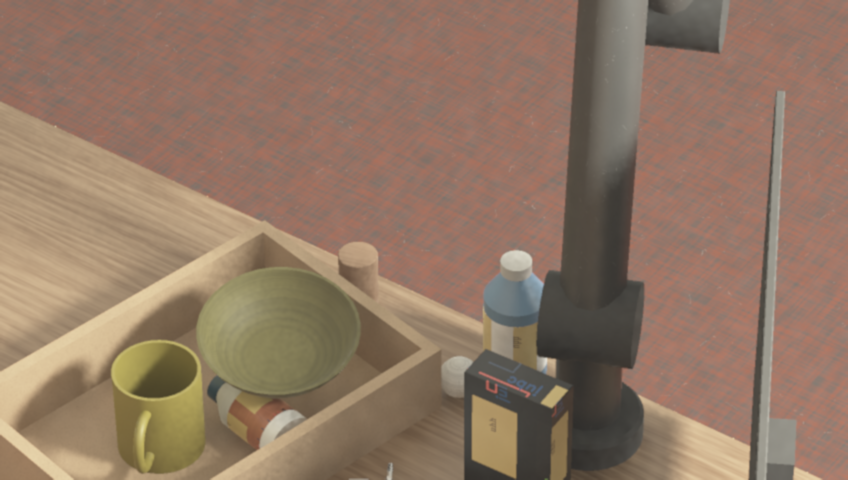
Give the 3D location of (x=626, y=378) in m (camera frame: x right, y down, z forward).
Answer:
(0.262, 0.179, 4.521)

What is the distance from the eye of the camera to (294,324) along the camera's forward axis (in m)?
3.377

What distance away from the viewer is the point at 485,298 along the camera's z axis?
3353mm

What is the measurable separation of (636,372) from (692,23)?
140.1 cm

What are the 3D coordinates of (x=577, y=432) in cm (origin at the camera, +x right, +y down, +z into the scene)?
(14.5, 18.2, 330.5)

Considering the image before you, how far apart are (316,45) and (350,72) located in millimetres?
82

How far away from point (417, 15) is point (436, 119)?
0.246m

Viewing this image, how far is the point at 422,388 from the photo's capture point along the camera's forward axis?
10.977 ft

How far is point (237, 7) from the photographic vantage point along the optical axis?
513.6cm

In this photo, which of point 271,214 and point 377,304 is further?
point 271,214

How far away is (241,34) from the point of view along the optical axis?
5086 millimetres

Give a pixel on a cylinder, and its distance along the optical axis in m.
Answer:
(360, 267), 3.447 m

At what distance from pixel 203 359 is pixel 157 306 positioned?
0.072 metres

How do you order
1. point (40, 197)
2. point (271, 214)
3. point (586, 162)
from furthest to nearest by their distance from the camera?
point (271, 214) > point (40, 197) > point (586, 162)

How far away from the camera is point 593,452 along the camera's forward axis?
10.807 feet

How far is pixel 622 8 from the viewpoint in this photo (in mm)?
3077

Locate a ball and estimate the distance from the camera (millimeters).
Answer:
[454, 376], 3367 millimeters

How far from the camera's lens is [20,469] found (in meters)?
3.252

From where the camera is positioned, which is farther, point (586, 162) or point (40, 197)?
point (40, 197)
